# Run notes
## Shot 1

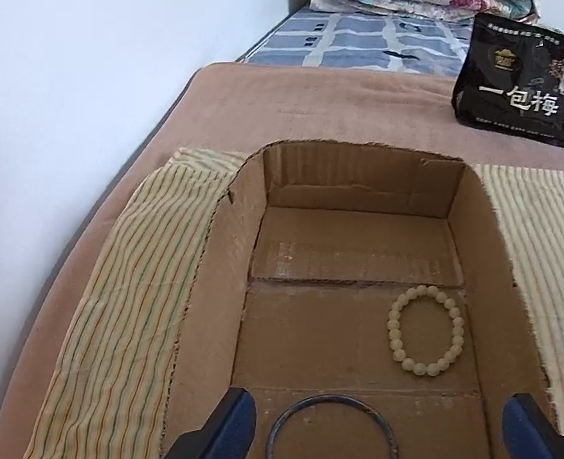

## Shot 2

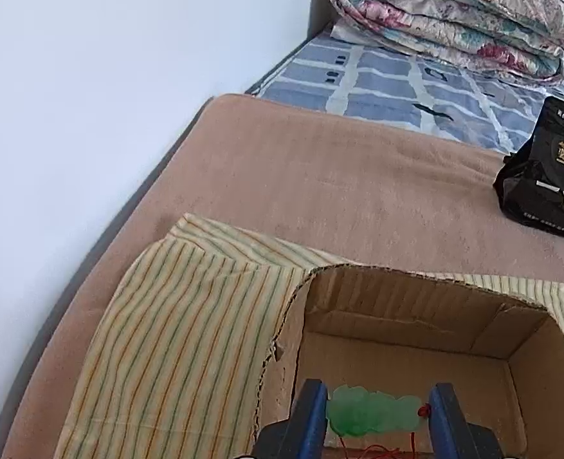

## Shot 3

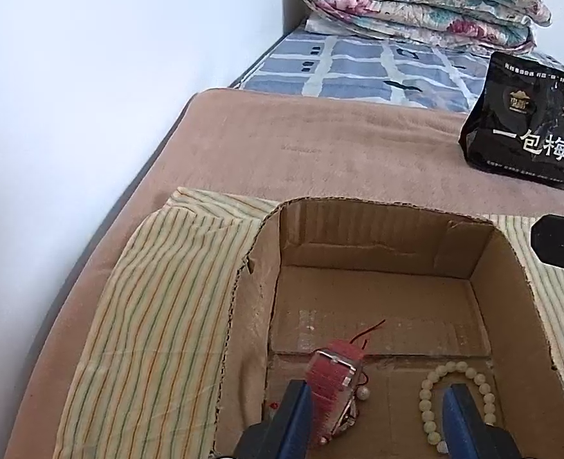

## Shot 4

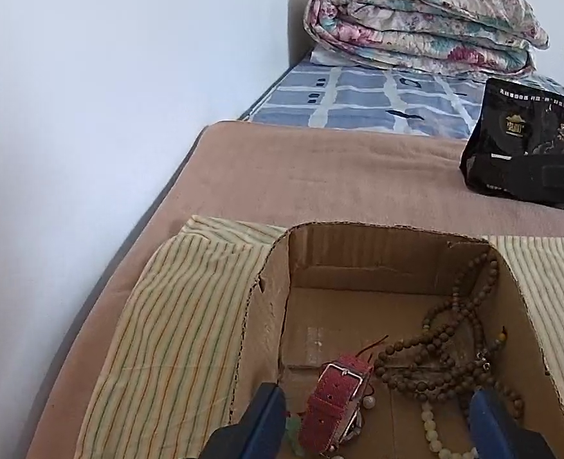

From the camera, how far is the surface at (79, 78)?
31.7 centimetres
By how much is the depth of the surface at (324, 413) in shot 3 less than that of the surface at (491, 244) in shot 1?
5.5 centimetres
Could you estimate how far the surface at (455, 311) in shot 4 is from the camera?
28.2 centimetres
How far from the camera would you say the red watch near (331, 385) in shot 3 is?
17.5 centimetres
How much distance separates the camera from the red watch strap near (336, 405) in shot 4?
18.3 centimetres
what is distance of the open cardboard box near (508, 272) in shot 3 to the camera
23.5 centimetres
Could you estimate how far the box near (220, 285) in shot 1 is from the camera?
23.6 centimetres
